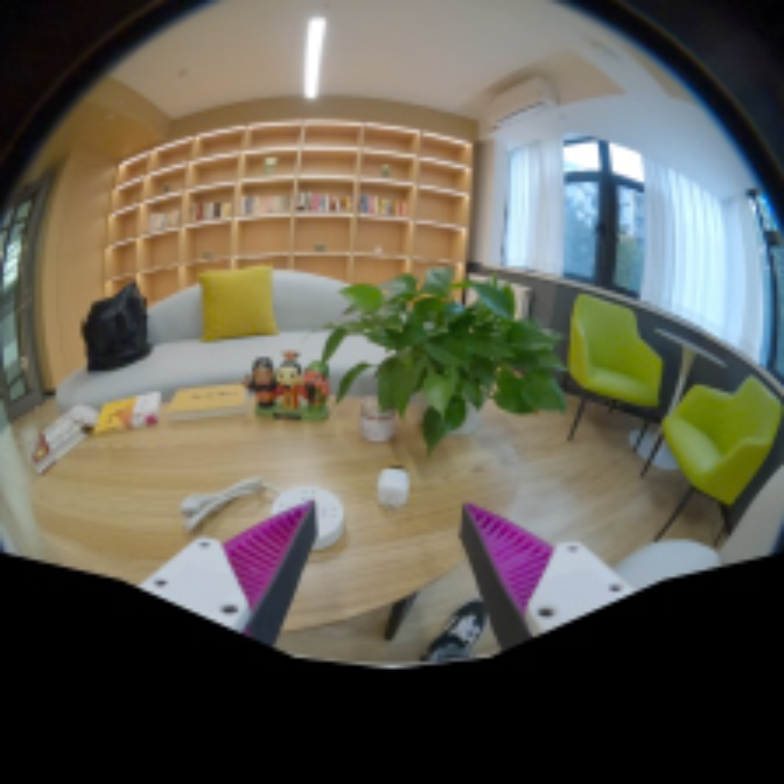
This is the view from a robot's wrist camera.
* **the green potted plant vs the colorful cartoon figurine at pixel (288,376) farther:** the colorful cartoon figurine
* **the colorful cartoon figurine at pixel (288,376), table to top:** 0.132 m
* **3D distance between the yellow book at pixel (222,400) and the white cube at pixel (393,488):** 0.476 m
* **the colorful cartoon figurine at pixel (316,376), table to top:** 0.108 m
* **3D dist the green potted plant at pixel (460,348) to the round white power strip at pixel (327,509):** 0.294 m
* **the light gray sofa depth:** 1.517 m
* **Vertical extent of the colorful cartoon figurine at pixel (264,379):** 0.113 m
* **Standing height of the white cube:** 0.056 m
